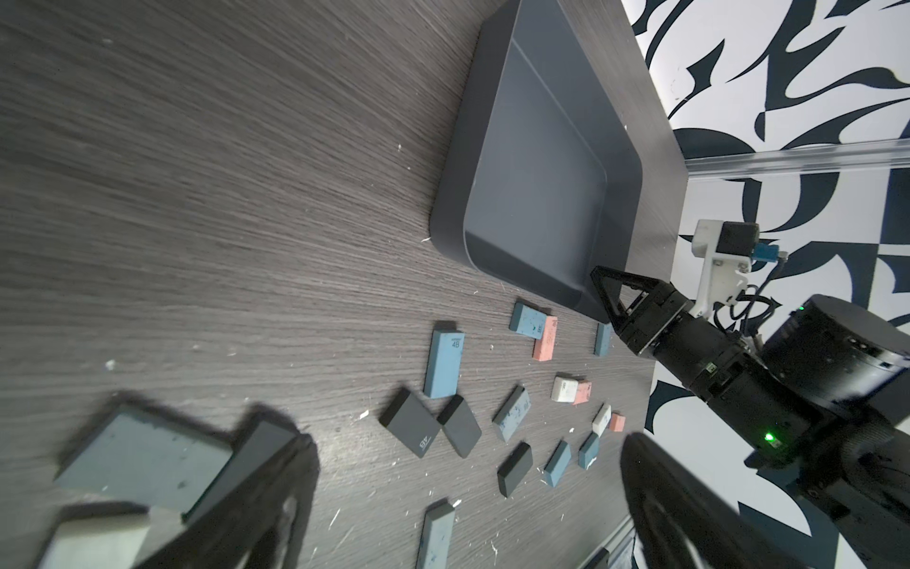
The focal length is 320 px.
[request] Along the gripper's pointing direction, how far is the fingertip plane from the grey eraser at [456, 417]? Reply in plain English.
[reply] The forward offset of the grey eraser at [456, 417] from the gripper's fingertips along the gripper's pointing direction is 10.7 cm.
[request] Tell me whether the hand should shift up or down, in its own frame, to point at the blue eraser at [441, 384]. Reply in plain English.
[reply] To aim directly at the blue eraser at [441, 384], the end effector must shift, in its own frame, down.
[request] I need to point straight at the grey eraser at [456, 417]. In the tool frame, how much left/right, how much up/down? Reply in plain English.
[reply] In the tool frame, pointing the fingers straight at the grey eraser at [456, 417] calls for a shift of 0.5 cm to the left and 11.3 cm down.
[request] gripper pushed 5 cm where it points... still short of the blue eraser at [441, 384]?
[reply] Yes
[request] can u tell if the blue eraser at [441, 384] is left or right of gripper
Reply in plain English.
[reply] Relative to the gripper, the blue eraser at [441, 384] is on the left.
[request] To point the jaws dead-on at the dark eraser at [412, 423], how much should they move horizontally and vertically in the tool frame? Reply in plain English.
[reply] To line the gripper up with the dark eraser at [412, 423] in its own frame, it should move 3.4 cm to the left and 9.1 cm down.
